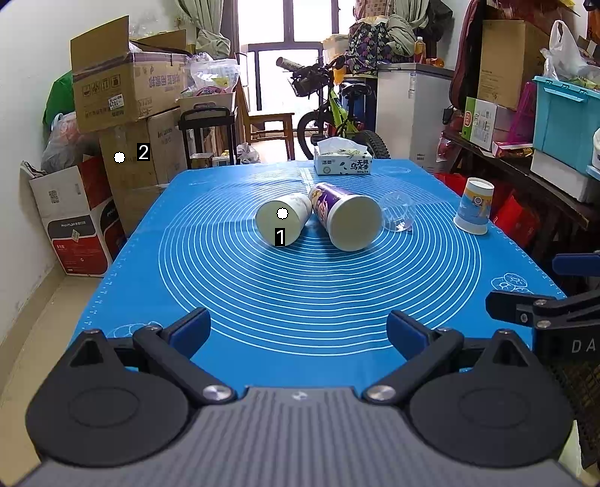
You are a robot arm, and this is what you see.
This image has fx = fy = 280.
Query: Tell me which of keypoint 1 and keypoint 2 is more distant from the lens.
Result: keypoint 2
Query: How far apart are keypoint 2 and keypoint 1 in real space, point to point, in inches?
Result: 32.6 in
